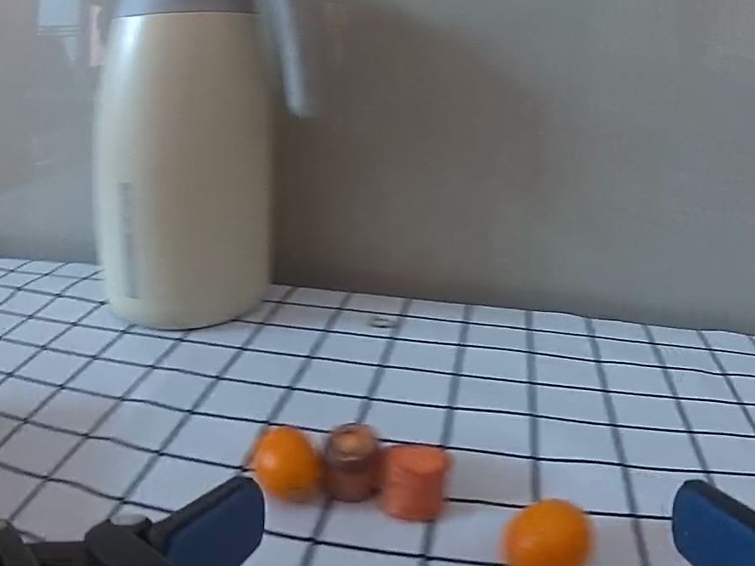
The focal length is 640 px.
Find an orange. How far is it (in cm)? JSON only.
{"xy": [549, 541], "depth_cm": 23.7}
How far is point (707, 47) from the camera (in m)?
0.436
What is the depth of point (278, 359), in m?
0.395
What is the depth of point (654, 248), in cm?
50.2
